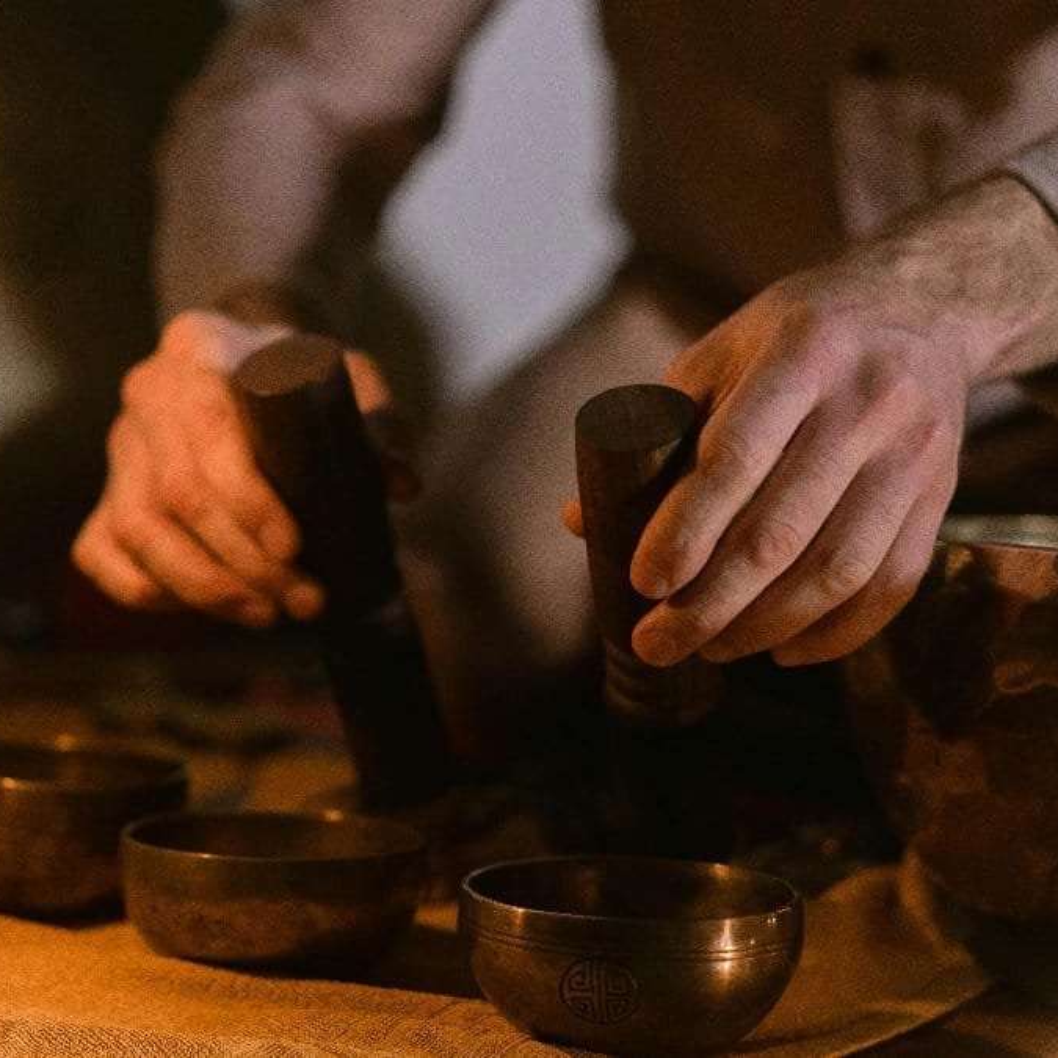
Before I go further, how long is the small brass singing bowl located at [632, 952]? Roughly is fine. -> 109 millimetres
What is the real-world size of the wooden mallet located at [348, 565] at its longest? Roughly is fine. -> 197 millimetres
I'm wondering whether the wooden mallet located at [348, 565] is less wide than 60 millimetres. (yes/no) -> yes
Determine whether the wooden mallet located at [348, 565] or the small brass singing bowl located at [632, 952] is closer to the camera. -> the small brass singing bowl
